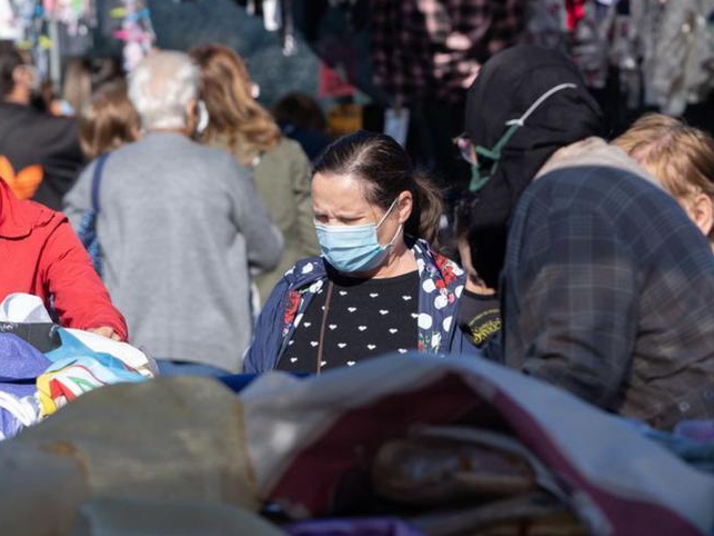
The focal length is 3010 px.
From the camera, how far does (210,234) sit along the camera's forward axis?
11715 mm

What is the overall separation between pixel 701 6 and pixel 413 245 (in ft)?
26.7

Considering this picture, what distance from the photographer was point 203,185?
38.2 feet

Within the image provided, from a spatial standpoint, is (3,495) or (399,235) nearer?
(3,495)

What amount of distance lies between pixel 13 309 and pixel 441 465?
3631 mm

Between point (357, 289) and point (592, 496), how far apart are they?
4579mm

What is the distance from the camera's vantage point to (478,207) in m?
6.71

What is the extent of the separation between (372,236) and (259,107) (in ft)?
18.8

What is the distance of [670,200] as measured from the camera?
5.87 meters

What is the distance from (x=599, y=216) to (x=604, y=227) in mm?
36

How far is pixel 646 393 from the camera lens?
5770 mm

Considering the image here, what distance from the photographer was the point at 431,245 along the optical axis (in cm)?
895

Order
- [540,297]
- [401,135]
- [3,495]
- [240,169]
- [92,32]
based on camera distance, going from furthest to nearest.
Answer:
[92,32]
[401,135]
[240,169]
[540,297]
[3,495]

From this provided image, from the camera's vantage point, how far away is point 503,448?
164 inches

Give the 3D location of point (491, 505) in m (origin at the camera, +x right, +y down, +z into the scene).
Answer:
(0.18, 0.32, 4.08)

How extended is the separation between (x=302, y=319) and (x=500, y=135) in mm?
2084

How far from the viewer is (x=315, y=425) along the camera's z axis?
164 inches

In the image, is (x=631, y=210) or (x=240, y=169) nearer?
(x=631, y=210)

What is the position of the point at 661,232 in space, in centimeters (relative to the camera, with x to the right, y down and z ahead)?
(58, -7, 571)

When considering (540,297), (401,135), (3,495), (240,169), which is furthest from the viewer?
(401,135)

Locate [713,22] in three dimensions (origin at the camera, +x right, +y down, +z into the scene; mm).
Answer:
(1979, -1360, 16691)

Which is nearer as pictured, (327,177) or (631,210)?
(631,210)

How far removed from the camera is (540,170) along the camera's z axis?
631cm
